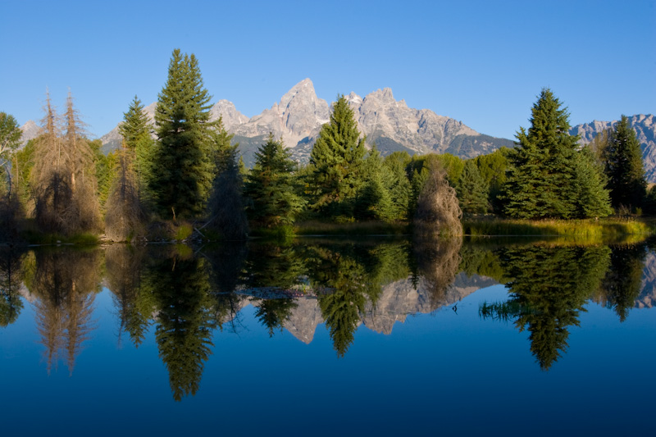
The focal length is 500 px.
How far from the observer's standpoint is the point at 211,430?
470 cm

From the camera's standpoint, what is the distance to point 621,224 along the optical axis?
3847cm

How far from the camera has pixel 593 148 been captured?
212ft

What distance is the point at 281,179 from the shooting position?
35.4 metres

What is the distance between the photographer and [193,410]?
519 centimetres

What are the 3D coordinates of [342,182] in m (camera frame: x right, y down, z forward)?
(1.32, -3.31, 45.78)

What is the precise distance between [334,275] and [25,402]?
9.98 m

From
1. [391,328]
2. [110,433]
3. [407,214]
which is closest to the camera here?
[110,433]

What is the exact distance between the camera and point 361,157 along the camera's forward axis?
4788 centimetres

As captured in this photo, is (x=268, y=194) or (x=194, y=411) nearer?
(x=194, y=411)

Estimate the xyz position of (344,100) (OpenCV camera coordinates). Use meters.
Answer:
(1.61, -11.29, 47.69)

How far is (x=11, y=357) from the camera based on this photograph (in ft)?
23.5

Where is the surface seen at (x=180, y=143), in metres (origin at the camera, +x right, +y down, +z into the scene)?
(-10.79, -5.53, 36.56)

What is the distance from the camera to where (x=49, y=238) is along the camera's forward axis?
27688 mm

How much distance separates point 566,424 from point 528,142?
4016 centimetres

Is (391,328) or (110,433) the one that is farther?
(391,328)

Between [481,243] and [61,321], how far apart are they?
960 inches

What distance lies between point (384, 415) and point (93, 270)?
13477 millimetres

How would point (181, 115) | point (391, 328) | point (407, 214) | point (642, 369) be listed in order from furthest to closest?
point (407, 214) → point (181, 115) → point (391, 328) → point (642, 369)

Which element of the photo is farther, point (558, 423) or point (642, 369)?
point (642, 369)

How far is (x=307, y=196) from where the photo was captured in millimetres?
47125

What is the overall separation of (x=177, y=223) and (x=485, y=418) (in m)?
28.5

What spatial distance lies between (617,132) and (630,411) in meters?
61.8
